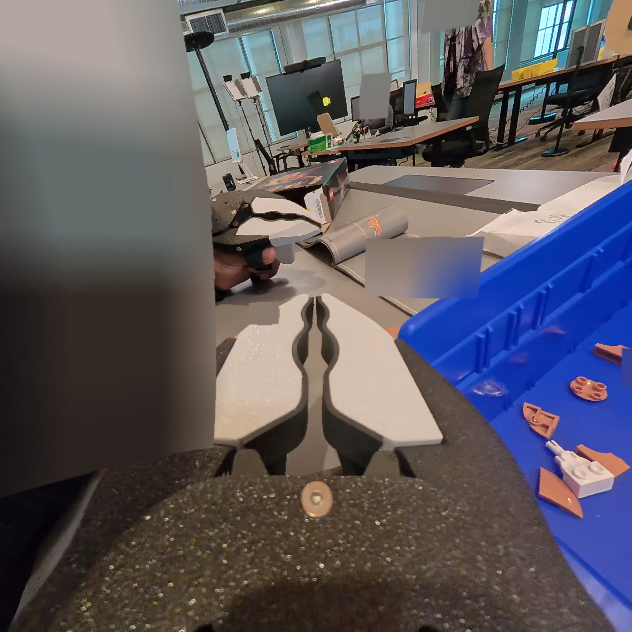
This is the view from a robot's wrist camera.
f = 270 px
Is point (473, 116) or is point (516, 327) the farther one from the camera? Of the two, point (473, 116) and point (516, 327), the farther is point (473, 116).
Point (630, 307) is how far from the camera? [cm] The range from the camera to point (630, 307) is 20.3 centimetres.
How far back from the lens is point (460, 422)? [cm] Relative to the camera, point (460, 422) sits at a depth of 6.8 centimetres.
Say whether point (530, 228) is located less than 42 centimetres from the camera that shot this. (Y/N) Y.
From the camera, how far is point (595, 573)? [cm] Measured from the camera, point (595, 573) is 7.8 centimetres away.
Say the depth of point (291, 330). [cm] Measured from the camera, point (291, 330) is 10.0 centimetres away.
